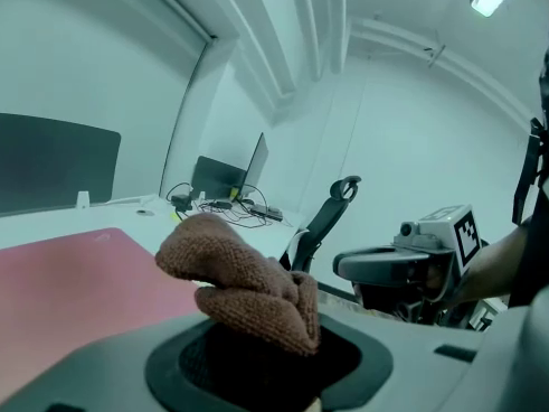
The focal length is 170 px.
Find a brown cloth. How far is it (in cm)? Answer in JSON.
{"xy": [262, 300], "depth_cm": 6.4}
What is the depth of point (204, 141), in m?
0.87
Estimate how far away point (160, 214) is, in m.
0.57
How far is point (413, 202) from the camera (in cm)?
147.4
